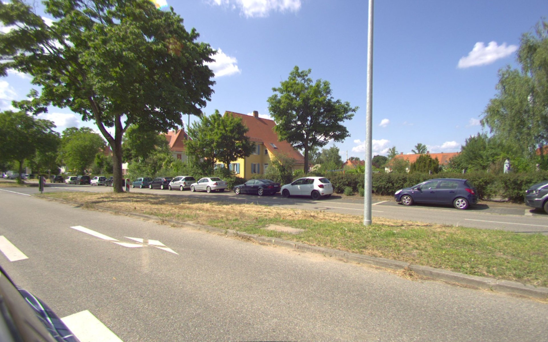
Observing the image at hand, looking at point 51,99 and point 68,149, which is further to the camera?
point 68,149

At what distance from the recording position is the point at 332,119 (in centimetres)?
2541

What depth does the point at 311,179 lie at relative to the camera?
65.2 feet

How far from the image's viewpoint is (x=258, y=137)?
141ft

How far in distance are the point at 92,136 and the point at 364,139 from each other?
224 feet

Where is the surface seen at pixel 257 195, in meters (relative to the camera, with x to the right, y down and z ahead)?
(-0.98, 2.01, 22.93)

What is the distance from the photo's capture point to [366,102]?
685cm

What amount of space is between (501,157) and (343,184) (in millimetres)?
12927

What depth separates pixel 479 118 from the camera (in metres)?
28.7

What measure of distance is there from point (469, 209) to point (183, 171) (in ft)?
96.8

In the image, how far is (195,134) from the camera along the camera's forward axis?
32605 millimetres

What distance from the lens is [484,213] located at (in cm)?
1200

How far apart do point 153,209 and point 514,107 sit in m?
27.4

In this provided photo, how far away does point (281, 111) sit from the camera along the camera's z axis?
23732 mm

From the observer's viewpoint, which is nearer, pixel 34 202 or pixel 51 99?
pixel 34 202

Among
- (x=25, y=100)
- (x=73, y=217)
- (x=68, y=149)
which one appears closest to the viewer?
(x=73, y=217)

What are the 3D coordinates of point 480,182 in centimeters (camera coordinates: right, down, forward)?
(1150, 67, 1555)

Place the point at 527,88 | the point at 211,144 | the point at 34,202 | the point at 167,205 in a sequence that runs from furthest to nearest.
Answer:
the point at 211,144 → the point at 527,88 → the point at 34,202 → the point at 167,205

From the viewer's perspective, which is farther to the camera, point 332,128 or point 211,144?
point 211,144

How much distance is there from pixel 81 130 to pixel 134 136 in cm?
4485

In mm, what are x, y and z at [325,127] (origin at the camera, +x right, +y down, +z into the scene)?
(4336, -3215, 22144)

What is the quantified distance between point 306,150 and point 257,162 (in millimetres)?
18386

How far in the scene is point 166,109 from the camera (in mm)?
15183
